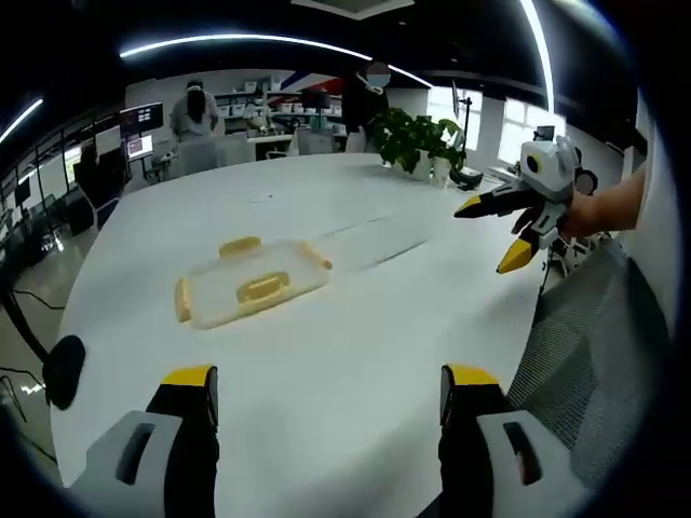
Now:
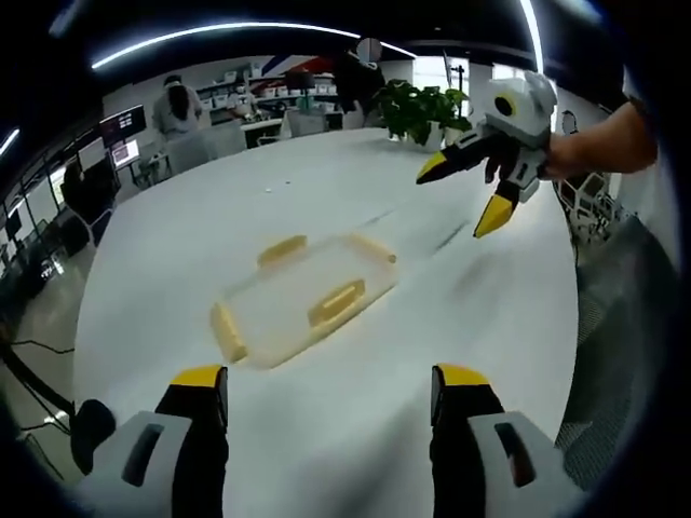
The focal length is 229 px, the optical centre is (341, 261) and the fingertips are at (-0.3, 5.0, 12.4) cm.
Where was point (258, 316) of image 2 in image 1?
[207, 292]
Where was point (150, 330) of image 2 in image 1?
[129, 295]
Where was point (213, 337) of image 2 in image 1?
[173, 303]
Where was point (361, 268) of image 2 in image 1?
[298, 268]
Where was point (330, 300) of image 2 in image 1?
[255, 284]
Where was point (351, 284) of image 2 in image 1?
[276, 274]
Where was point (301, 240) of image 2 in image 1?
[255, 240]
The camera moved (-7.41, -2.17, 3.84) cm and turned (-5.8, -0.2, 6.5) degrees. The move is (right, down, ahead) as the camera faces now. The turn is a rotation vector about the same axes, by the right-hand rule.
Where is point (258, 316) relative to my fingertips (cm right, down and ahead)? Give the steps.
Same point in image 1: (207, 292)
Lens distortion: too large to triangulate
Depth by eye ~ 20.4 cm
Right of the camera ~ -7.9 cm
Down from the camera ~ 5.2 cm
From the fingertips = (right, down, depth) - fingertips = (-7.9, 5.2, 20.4) - (-0.3, 5.0, 12.4) = (-7.6, 0.2, 8.0) cm
Between the fingers? no
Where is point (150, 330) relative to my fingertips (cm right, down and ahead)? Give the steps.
Same point in image 1: (129, 295)
Lens distortion: large, but it has little effect on this depth
With the camera's turn undone = (129, 295) rotated by (5.8, 0.2, -6.5) degrees = (137, 295)
Disparity in y = 295 - 330 = -35 px
Pixels from centre = 295 - 261 = 34 px
Depth = (focal length * move down - pixels from centre * move ahead) / disparity = (229 * (-2.17) - 34 * 3.84) / (-35) = (-496.93 - 130.56) / (-35) = -627.49 / (-35) = 17.9 cm
Right of the camera ~ -21.2 cm
Down from the camera ~ 7.7 cm
From the fingertips = (right, down, depth) - fingertips = (-21.2, 7.7, 17.9) - (-0.3, 5.0, 12.4) = (-20.9, 2.7, 5.5) cm
Between the fingers? no
